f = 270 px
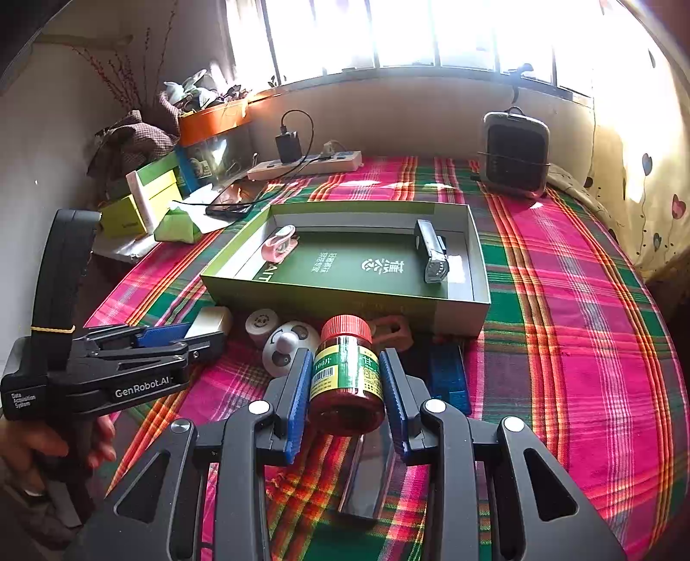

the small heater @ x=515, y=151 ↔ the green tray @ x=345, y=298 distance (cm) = 35
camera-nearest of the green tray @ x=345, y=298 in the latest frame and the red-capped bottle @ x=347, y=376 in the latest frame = red-capped bottle
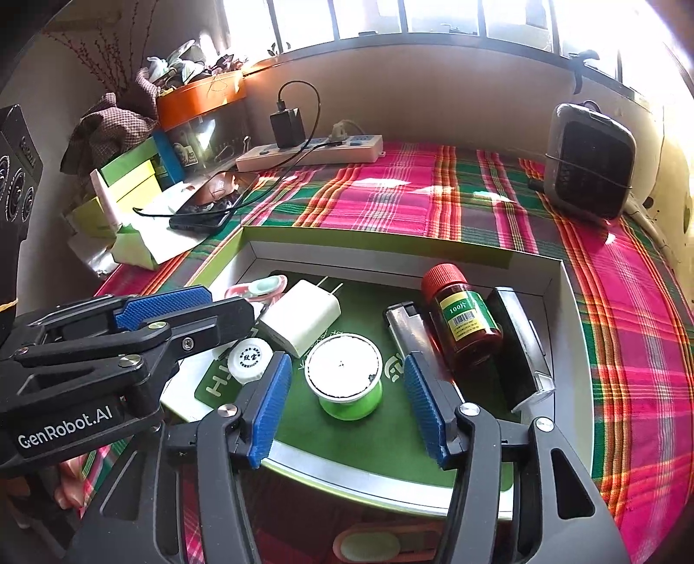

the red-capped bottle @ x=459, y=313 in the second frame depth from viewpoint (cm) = 12
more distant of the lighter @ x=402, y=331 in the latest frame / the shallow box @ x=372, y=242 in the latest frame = shallow box
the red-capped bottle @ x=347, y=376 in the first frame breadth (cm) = 3
